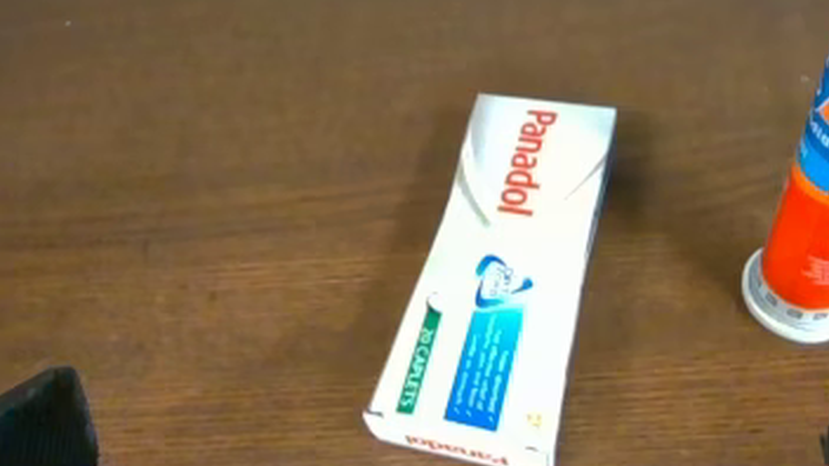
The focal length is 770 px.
- fingertips → the white pill box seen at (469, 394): 113mm
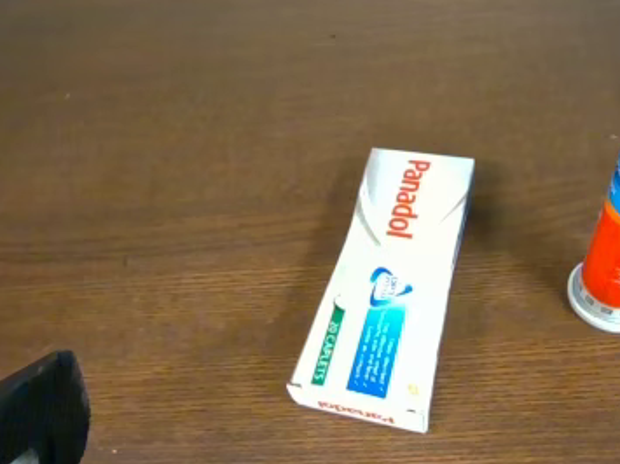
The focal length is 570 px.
- fingertips → the white pill box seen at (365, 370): 113mm
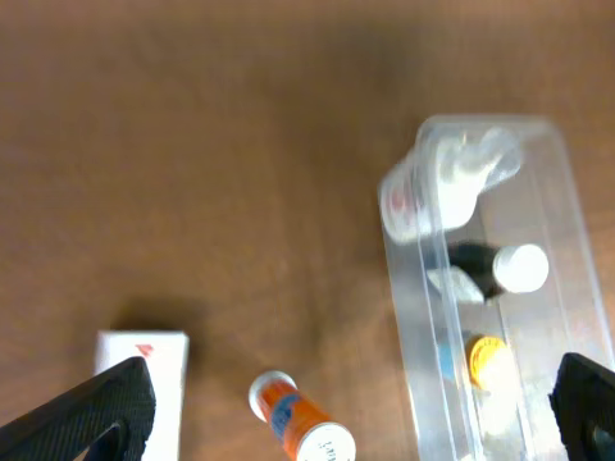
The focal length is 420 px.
- fingertips → the round white cap seen at (337, 441): 113mm
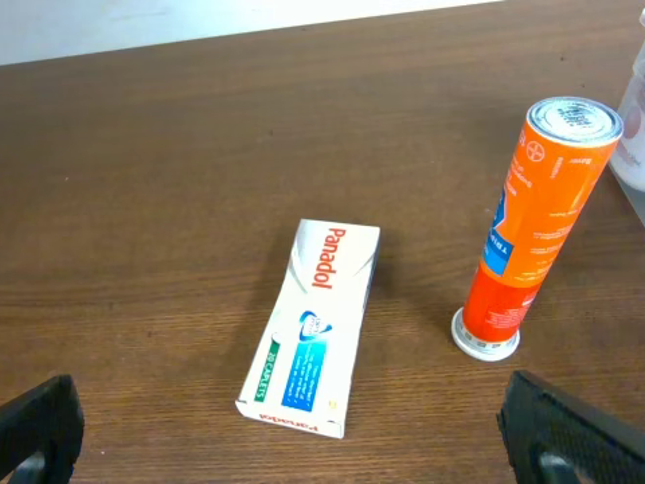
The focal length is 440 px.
- fingertips → the white pill box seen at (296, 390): 113mm
